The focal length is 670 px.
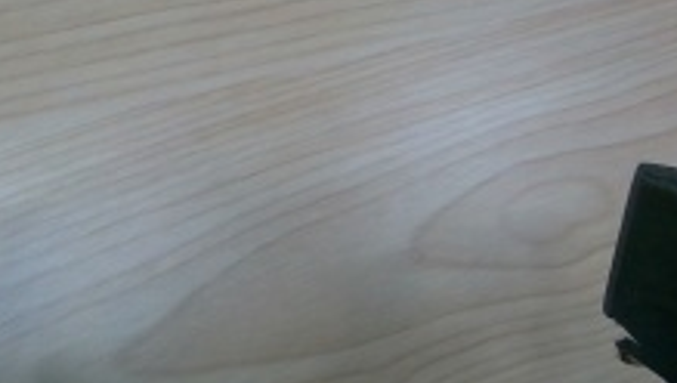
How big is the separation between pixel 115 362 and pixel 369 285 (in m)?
0.047

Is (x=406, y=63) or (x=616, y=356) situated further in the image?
(x=406, y=63)

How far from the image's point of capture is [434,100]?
0.491ft

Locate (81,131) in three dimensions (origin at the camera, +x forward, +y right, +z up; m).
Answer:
(0.128, -0.051, 0.012)

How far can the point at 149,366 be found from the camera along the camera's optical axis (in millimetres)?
111

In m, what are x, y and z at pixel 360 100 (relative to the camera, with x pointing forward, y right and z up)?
(0.146, 0.004, 0.020)

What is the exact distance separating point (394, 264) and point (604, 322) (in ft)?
0.128

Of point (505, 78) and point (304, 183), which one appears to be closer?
point (304, 183)

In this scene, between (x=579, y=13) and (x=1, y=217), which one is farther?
(x=579, y=13)

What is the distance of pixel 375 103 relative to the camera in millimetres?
146

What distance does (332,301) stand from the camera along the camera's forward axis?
0.123 metres

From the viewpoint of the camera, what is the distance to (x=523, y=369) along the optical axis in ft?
0.408

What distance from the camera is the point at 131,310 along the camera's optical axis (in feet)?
0.376

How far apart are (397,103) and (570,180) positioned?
3.8 centimetres

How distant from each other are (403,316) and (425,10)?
76 mm

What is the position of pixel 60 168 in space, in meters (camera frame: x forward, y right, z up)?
(0.124, -0.054, 0.004)

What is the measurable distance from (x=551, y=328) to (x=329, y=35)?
7.6 centimetres

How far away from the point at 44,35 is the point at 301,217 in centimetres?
6.9

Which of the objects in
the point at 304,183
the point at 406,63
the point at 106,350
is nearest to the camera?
the point at 106,350

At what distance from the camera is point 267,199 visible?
13.0 centimetres

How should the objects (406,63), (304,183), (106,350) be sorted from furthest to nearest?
(406,63)
(304,183)
(106,350)

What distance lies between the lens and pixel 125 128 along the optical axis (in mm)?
131

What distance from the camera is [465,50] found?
0.159 metres
